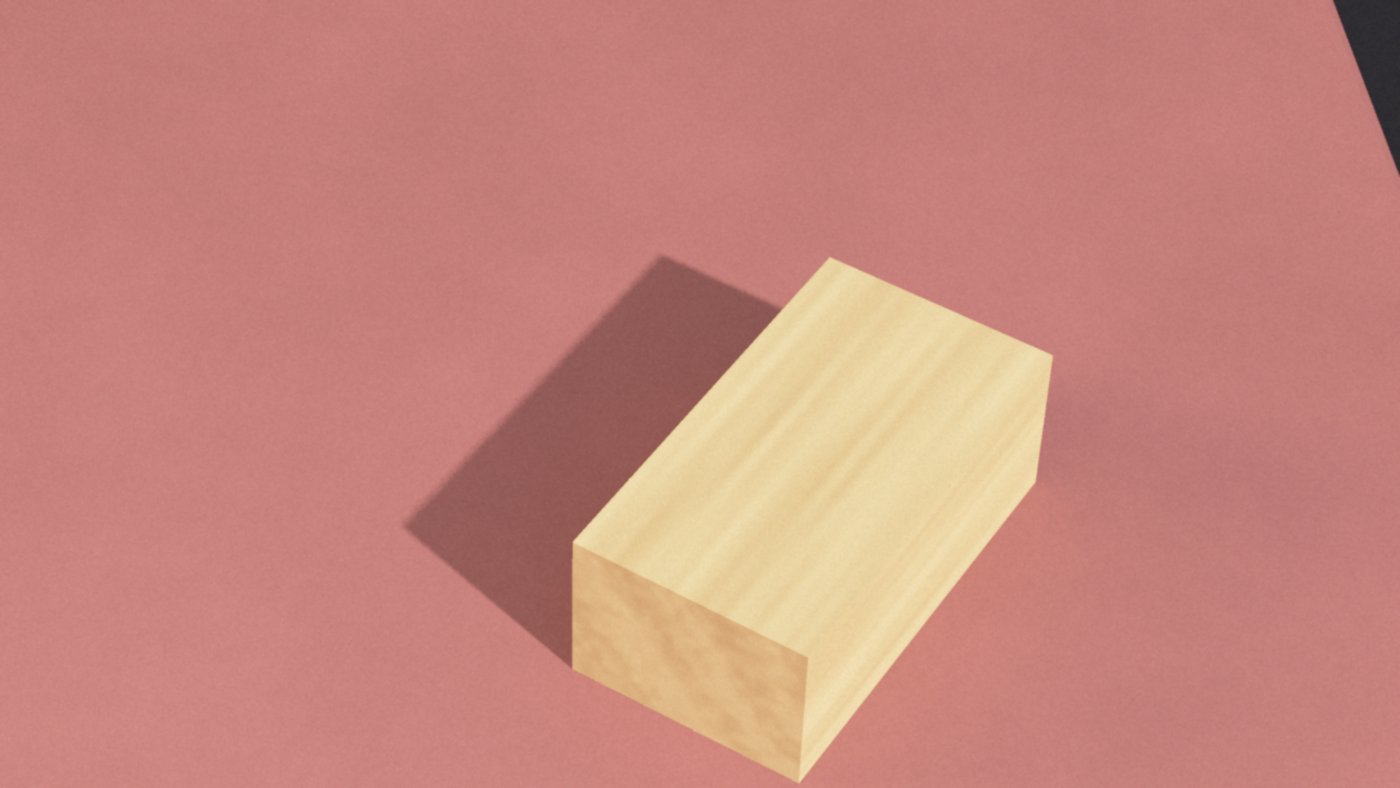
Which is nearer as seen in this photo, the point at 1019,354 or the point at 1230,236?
the point at 1019,354

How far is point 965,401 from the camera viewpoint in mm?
474

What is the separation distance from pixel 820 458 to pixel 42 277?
5.12 inches

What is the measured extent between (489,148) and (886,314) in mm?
89

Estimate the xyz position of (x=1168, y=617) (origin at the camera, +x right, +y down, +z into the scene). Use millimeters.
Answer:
(64, 31, 481)

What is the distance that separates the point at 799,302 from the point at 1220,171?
93 mm

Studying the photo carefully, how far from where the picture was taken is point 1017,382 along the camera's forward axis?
477 millimetres

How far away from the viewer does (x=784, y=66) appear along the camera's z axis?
562 mm

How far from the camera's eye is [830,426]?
1.541ft

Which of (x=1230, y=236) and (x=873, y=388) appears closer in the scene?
(x=873, y=388)

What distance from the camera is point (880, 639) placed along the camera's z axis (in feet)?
1.52

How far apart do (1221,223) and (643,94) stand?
93mm

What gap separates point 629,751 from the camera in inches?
18.17

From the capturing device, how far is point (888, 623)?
0.47 meters

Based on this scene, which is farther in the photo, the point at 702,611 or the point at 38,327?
the point at 38,327

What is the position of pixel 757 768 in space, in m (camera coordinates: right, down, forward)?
(0.008, 0.049, 0.460)

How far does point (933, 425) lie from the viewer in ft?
1.54

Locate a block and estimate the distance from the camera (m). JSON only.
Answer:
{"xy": [808, 516], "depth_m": 0.458}
